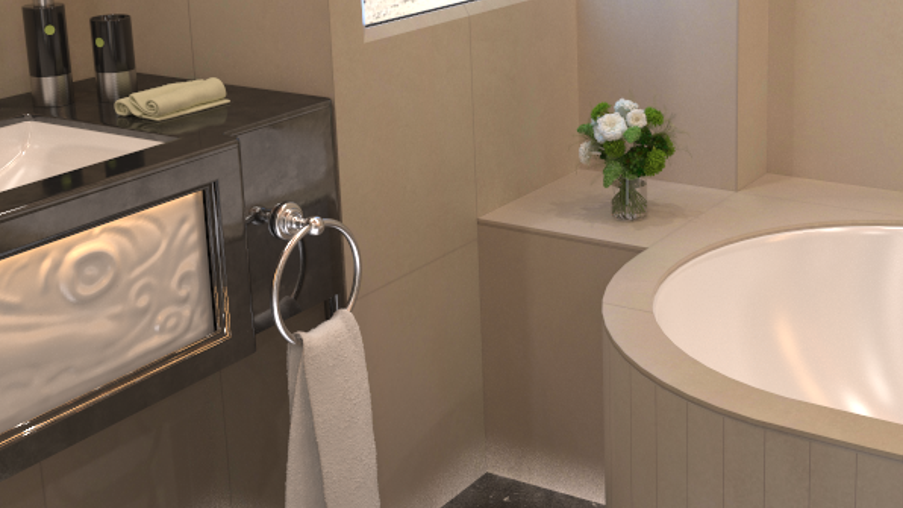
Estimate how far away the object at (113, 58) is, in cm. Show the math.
Edge pixels: (105, 14), (113, 103)
Real size ≈ 14.4 cm
Size in the image = √((113 - 105)² + (103 - 14)²) = 89 px
Focal length ≈ 1340 px
Depth = focal length · real size / size in the image = 1340 · 14.4 / 89 = 216.8 cm
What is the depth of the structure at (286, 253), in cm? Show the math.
Edge pixels: (319, 216), (294, 345)
Real size ≈ 20.5 cm
Size in the image = √((319 - 294)² + (345 - 216)²) = 131 px
Depth = focal length · real size / size in the image = 1340 · 20.5 / 131 = 209.7 cm
